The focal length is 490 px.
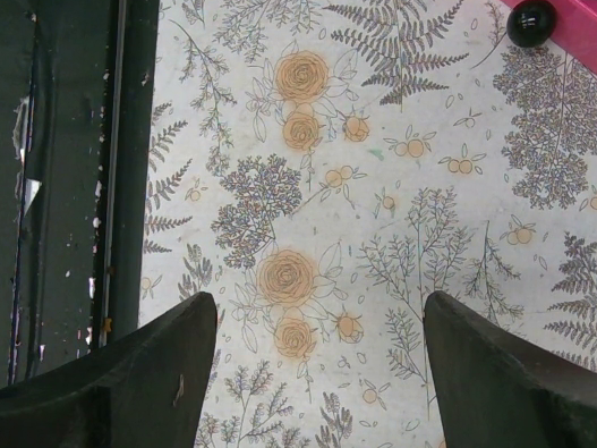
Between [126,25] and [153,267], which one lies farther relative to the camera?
[126,25]

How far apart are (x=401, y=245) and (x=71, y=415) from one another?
0.29 m

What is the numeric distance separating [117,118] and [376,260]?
0.23 m

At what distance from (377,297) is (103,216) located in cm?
21.2

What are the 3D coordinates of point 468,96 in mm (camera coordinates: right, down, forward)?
(120, -89, 343)

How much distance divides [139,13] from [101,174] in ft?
0.43

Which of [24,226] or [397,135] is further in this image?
[24,226]

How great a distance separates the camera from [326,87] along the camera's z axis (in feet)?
1.18

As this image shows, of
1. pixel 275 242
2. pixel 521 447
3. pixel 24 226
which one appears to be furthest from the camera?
pixel 24 226

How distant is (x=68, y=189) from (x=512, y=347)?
362mm

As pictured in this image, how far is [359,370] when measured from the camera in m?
0.33

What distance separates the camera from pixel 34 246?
0.38 m

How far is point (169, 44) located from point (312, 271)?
206 mm

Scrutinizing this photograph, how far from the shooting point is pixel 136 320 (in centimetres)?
36.1

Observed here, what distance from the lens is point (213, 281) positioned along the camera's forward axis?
1.158 ft

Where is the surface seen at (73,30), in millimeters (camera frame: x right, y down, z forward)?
(-177, -152, 397)

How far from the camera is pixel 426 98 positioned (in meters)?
0.35

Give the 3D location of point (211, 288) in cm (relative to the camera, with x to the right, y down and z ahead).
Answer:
(-6.2, 4.6, 35.3)

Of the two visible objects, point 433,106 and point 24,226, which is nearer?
point 433,106

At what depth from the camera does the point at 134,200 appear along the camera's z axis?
37.4 cm

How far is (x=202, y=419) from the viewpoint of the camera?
340 millimetres

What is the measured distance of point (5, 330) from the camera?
0.37 m

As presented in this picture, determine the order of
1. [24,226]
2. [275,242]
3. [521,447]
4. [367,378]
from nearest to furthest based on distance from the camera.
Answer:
[521,447] < [367,378] < [275,242] < [24,226]
